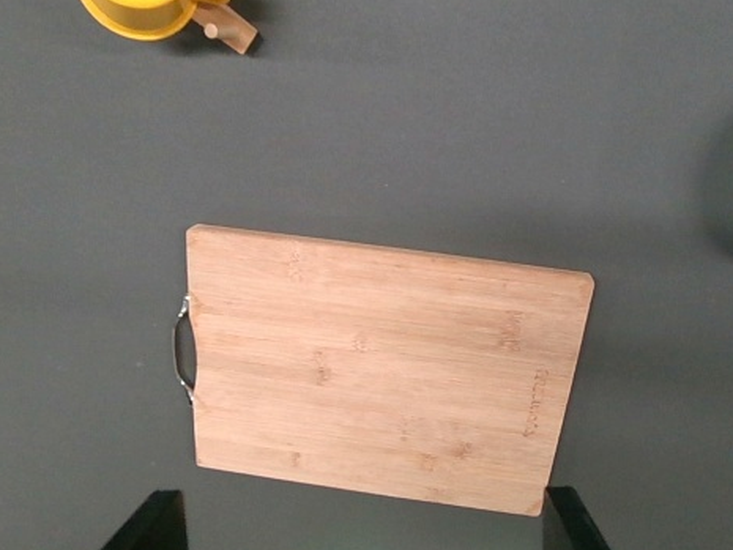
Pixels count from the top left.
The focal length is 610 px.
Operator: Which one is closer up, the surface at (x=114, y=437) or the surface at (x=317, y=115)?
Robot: the surface at (x=317, y=115)
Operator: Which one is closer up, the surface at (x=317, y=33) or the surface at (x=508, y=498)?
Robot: the surface at (x=317, y=33)
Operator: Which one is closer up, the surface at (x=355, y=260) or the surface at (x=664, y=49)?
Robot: the surface at (x=664, y=49)
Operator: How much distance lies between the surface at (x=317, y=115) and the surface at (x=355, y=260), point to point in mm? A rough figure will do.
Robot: 115 millimetres
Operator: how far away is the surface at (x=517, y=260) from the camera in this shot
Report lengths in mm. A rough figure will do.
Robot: 483 millimetres
